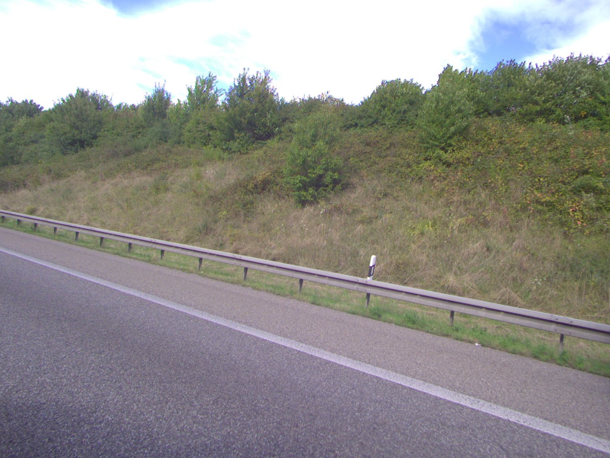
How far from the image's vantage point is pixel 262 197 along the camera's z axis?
20745 mm

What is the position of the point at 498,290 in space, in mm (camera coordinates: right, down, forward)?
(5610, 1721, 10564)

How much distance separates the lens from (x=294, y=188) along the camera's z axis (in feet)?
69.4

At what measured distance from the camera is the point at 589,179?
43.7 ft

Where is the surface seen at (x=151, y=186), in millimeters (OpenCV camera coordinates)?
(-10967, -2943, 27847)

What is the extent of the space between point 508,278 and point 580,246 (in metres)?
3.06

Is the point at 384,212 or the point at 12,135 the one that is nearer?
the point at 384,212

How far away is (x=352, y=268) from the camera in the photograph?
13.0 metres

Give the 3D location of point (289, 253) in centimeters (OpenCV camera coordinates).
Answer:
(-59, 92, 1461)

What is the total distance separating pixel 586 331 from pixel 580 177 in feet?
36.0

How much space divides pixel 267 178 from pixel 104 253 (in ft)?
32.9

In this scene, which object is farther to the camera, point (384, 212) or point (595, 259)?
point (384, 212)

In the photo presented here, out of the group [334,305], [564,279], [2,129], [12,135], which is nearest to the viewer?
[334,305]

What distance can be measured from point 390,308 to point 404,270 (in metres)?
2.09

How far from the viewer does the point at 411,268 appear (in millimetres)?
12185

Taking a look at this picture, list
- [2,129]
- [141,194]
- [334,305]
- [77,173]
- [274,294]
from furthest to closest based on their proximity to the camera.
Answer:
[2,129] > [77,173] > [141,194] > [274,294] > [334,305]

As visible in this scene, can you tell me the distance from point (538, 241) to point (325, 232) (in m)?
7.92

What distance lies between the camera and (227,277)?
37.4 feet

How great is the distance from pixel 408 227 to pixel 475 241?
2.79 m

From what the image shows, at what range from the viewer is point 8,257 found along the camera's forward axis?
9983mm

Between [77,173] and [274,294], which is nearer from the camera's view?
[274,294]

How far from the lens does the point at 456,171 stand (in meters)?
18.4

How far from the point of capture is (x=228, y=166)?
26.4 m
